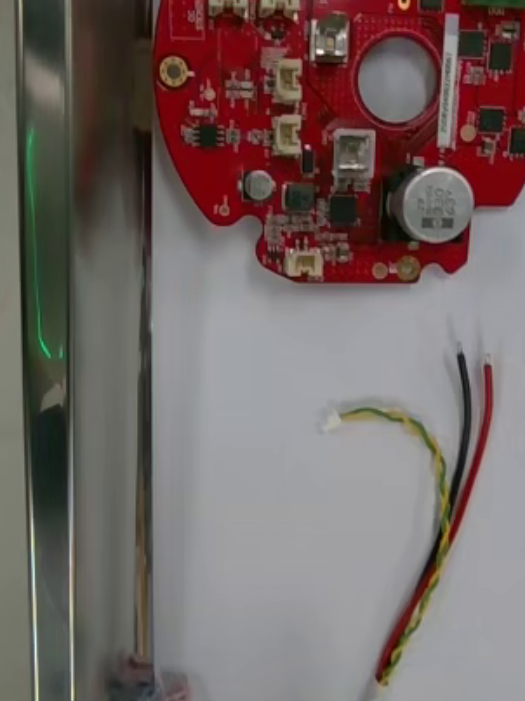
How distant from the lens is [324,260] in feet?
0.534

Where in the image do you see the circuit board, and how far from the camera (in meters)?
(352, 61), 0.154 meters

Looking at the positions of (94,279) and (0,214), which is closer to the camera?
(94,279)

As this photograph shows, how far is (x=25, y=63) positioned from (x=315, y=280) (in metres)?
0.076

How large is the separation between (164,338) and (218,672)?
101mm

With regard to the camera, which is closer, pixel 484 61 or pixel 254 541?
pixel 484 61

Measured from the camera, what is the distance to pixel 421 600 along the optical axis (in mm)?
189

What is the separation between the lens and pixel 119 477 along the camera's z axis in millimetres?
177

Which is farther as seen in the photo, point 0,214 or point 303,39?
point 0,214

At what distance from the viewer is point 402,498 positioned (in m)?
0.184

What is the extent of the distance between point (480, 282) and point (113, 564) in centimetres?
12.0

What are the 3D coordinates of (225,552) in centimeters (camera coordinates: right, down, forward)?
(-1.0, 5.7, 19.0)

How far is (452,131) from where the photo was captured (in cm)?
15.9

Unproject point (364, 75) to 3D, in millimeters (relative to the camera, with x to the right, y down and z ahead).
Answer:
(23, -62, 159)

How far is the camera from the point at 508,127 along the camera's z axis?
161 mm

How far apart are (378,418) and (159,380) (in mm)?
58

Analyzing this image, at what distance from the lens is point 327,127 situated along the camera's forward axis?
0.514 feet

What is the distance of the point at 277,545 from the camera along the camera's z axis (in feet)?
0.619
